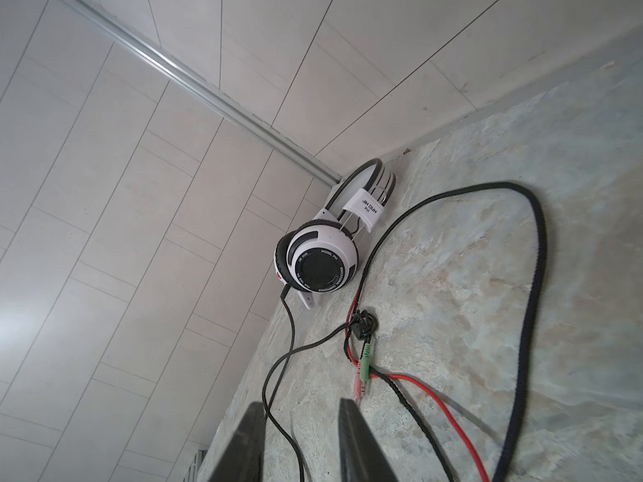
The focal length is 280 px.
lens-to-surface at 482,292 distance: 21.6 centimeters.
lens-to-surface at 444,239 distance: 27.8 centimeters.
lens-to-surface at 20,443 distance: 51.8 centimeters.
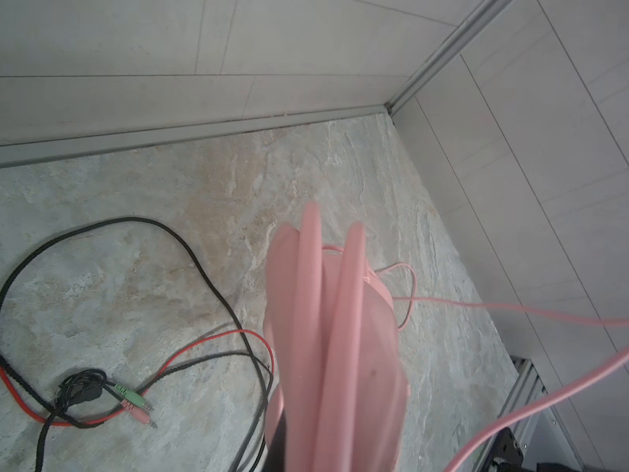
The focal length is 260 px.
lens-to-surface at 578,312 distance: 60.8 centimeters.
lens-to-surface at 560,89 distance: 53.8 centimeters.
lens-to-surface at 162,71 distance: 33.8 centimeters.
